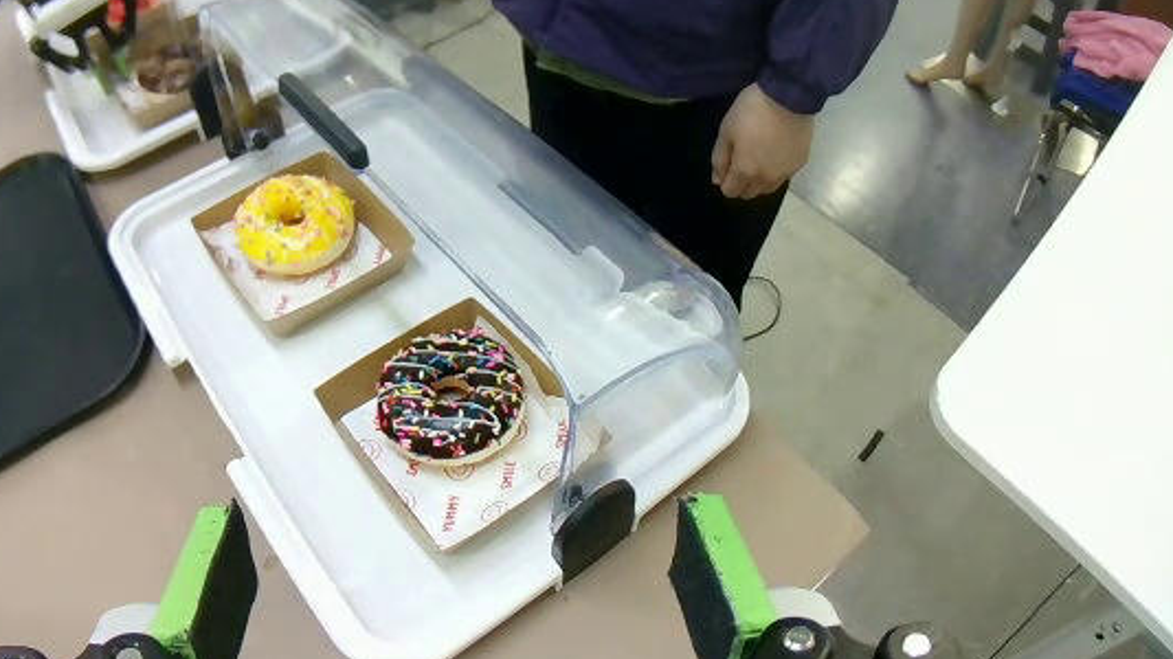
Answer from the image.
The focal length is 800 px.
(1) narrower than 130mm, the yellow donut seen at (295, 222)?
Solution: yes
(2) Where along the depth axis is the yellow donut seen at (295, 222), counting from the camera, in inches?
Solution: 24.1
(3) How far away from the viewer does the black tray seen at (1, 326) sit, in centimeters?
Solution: 57.3
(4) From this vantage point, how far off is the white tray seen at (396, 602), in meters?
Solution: 0.429
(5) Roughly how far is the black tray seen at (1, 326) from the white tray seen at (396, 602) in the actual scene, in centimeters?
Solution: 41.6
